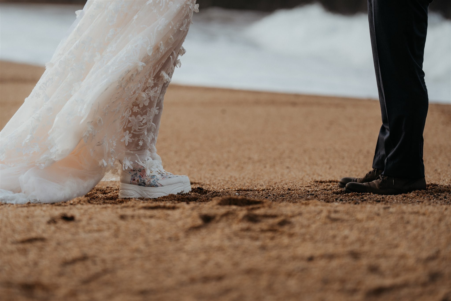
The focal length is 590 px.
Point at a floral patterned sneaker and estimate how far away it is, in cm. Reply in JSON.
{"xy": [150, 180], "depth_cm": 213.1}
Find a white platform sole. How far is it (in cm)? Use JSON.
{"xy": [152, 190], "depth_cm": 212.1}
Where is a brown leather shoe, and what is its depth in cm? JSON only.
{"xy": [387, 185], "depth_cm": 217.9}
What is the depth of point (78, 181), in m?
2.042
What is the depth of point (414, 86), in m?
2.121
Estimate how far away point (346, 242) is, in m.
1.605
